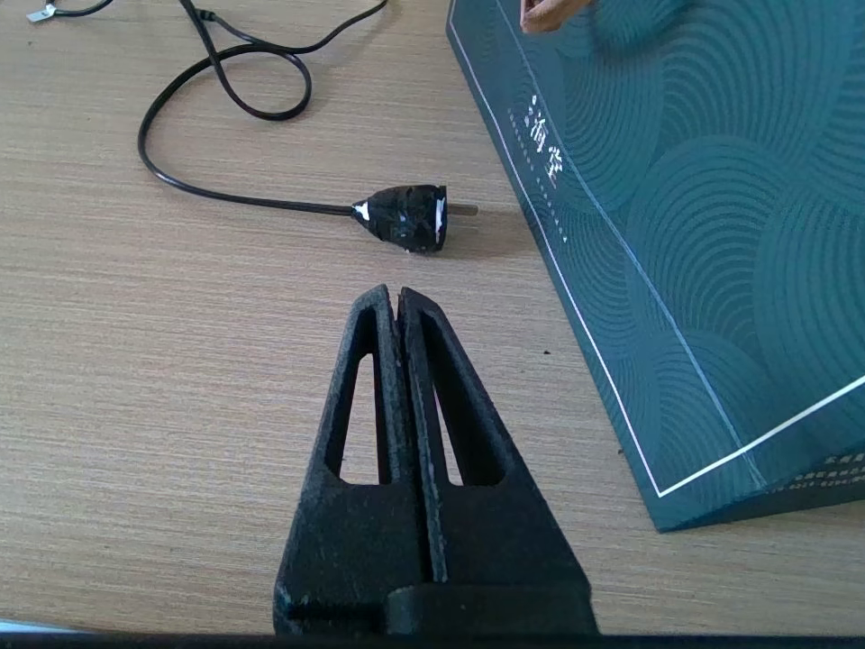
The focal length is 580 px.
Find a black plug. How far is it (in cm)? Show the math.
Position in the image: (401, 213)
Opposite edges: (414, 186), (414, 251)
Apparent size = 251 − 186 = 65 px
Actual size ≈ 2.9 cm
Depth = focal length × actual size / apparent size = 580 × 2.9 / 65 = 25.9 cm
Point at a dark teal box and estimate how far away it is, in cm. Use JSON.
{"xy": [701, 120], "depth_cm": 15.9}
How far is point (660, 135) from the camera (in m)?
0.176
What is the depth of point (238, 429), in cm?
22.5
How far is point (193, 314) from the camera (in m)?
0.253
